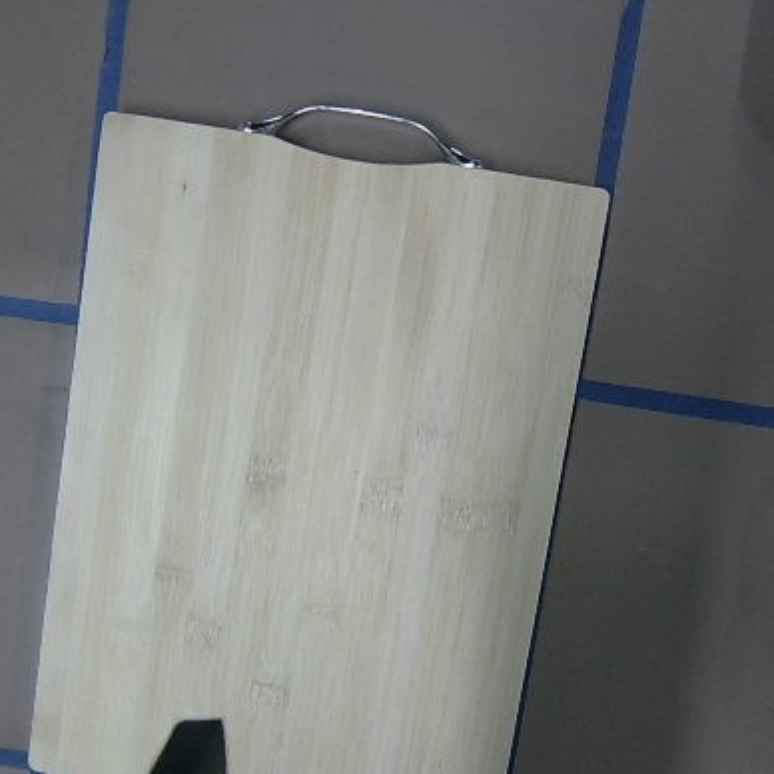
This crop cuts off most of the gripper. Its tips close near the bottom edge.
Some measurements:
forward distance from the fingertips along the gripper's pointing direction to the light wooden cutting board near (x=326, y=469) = 30 cm
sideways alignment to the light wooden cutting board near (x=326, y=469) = 6 cm to the left
